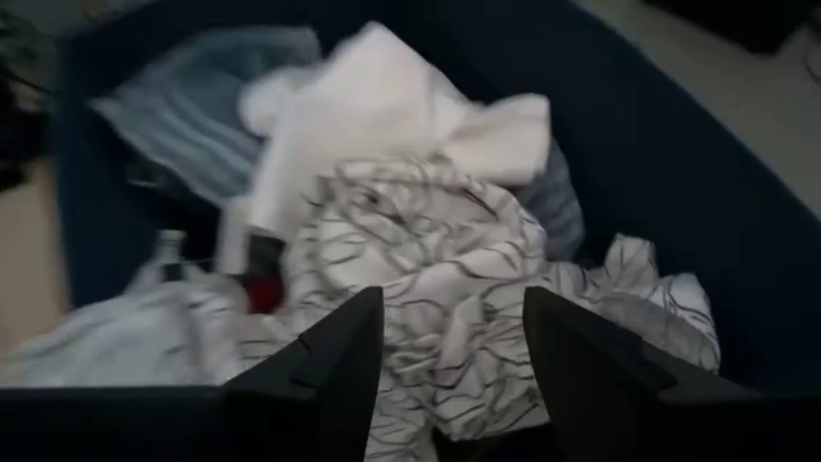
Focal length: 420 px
Input: From the tips of the fingers, how far is it to the garment near (375, 107)? Report lengths in cm. Just the number.
Output: 18.4
